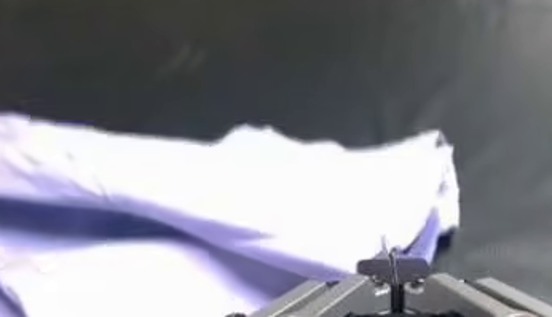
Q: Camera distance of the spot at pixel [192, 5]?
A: 20.2 inches
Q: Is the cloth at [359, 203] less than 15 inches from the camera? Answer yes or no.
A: Yes
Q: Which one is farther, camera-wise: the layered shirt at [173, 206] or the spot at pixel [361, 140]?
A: The spot at pixel [361, 140]
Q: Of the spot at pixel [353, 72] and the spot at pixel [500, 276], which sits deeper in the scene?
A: The spot at pixel [353, 72]
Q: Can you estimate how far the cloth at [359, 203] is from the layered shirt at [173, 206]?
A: 4.0 inches
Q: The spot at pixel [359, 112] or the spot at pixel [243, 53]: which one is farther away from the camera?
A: The spot at pixel [243, 53]
